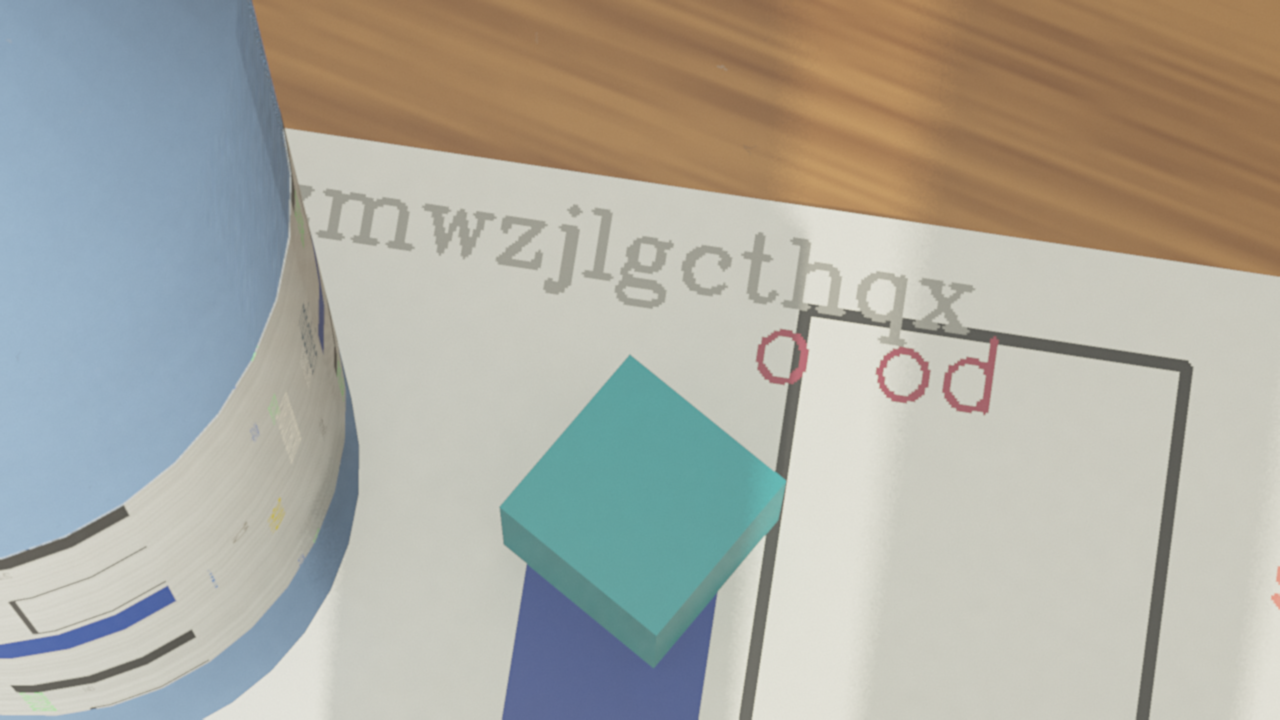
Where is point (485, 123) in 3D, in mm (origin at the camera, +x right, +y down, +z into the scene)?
(-24, -37, 673)

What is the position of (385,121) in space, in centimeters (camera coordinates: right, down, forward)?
(-4.0, -3.7, 67.3)

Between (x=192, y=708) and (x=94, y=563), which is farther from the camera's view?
(x=192, y=708)

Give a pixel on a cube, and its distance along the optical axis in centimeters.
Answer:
(641, 510), 62.8 centimeters

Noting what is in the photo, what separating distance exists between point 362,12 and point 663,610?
0.378 ft

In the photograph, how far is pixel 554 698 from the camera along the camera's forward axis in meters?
0.652

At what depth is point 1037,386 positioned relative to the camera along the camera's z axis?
2.177 feet

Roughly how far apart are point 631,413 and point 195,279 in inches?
7.26

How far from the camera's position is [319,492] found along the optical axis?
1.975 ft

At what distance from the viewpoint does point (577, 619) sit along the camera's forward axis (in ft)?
2.147

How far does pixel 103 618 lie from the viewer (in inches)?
21.68

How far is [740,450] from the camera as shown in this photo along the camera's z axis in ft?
2.067

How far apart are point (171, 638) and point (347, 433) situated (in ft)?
0.185

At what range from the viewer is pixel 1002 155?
67.2 centimetres

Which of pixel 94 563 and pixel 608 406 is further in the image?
pixel 608 406

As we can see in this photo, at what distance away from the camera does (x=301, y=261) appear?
0.528 meters

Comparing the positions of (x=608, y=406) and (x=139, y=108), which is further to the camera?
(x=608, y=406)

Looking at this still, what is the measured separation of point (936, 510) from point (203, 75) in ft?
0.831
